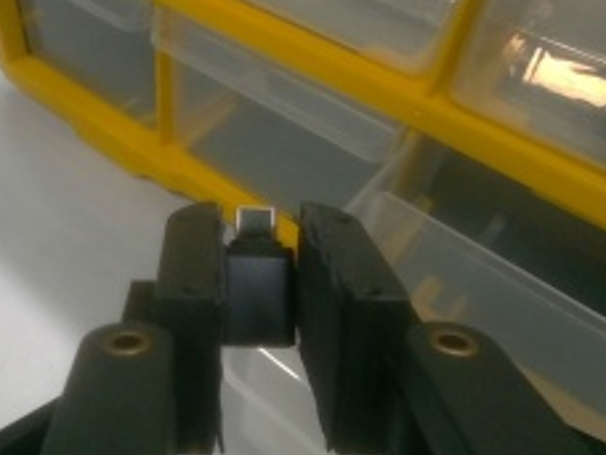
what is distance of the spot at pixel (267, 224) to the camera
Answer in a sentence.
The depth is 9.3 centimetres.
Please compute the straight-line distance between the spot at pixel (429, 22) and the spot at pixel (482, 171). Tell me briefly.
Straight line: 5.3 centimetres.
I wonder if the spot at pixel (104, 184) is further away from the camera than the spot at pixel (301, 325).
Yes
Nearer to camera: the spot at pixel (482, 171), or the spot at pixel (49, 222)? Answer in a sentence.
I'd say the spot at pixel (482, 171).
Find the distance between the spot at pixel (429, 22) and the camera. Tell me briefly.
About 18.9 centimetres from the camera.
